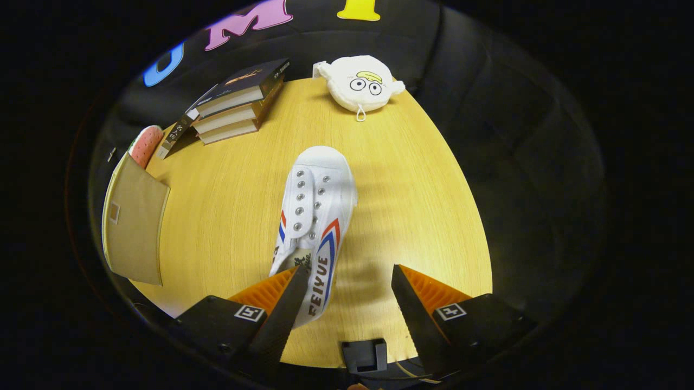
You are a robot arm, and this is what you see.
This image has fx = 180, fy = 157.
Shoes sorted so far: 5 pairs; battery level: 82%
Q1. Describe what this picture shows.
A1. A gripper reaches toward a white sneaker on a wooden table, with a stack of books, a white pouch with a cartoon face and a tan box-like item around it.

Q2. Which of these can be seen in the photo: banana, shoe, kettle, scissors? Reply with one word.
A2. Shoe

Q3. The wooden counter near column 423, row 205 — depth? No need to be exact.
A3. 24 centimetres.

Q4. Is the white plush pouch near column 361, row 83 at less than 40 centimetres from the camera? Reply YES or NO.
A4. YES

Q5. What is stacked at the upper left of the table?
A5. A stack of books

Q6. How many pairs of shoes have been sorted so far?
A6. 5 pairs of shoes have been sorted so far.

